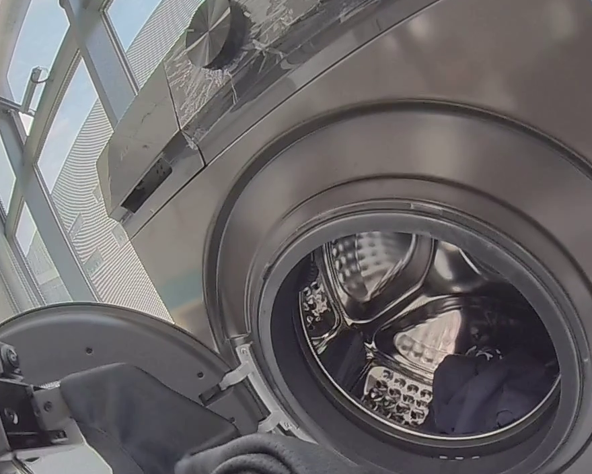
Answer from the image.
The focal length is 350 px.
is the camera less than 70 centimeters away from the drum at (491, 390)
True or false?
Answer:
True
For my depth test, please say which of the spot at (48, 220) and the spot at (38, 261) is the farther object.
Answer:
The spot at (38, 261)
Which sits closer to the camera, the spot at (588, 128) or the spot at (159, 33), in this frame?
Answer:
The spot at (588, 128)
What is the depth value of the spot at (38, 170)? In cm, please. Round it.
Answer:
~238 centimeters
